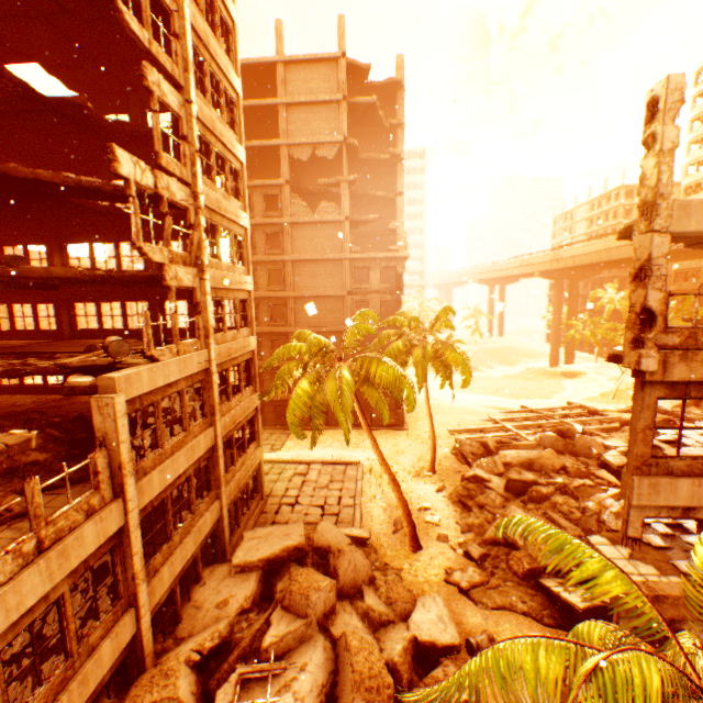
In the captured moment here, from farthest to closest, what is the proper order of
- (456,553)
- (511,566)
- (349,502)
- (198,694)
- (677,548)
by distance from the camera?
(349,502), (456,553), (511,566), (677,548), (198,694)

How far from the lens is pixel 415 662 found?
1071 centimetres

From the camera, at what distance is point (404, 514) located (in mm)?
15906

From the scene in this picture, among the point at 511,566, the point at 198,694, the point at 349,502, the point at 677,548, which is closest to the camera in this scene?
the point at 198,694

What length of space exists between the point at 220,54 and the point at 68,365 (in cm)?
1378

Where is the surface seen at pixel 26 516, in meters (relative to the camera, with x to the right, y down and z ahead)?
(-7.45, 3.79, 8.06)

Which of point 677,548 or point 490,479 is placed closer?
point 677,548

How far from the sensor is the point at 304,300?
31203 mm

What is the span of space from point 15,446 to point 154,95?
10.1 m

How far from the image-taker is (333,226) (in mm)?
30125

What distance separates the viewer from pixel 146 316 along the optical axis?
9.90 m

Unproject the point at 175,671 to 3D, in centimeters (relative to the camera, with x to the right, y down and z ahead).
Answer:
(-436, 792, 870)

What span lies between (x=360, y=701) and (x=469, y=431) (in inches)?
988

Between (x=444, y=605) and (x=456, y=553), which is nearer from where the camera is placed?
(x=444, y=605)

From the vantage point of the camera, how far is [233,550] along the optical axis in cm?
1545

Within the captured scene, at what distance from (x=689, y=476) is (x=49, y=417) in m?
18.2

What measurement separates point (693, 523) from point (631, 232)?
9.82 meters

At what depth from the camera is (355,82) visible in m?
31.1

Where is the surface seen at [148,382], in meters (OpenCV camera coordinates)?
(-5.59, 0.86, 9.70)

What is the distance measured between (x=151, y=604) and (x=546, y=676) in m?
10.00

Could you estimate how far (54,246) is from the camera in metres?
17.8

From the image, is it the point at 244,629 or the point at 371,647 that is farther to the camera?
the point at 244,629

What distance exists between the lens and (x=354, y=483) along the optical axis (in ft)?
70.6
